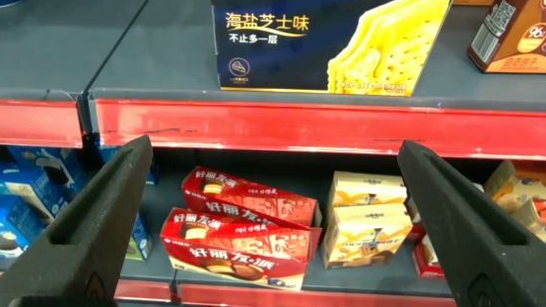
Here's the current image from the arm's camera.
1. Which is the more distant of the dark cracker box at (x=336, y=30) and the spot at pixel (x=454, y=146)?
spot at pixel (x=454, y=146)
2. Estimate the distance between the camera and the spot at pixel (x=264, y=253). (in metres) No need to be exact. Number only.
0.51
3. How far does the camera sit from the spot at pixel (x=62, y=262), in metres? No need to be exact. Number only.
0.07
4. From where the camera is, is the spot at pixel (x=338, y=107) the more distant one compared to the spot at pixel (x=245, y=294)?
No.
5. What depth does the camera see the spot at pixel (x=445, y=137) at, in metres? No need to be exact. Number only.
0.28
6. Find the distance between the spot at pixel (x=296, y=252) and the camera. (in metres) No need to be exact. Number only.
0.52
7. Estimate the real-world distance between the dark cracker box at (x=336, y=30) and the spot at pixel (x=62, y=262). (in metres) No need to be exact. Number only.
0.22
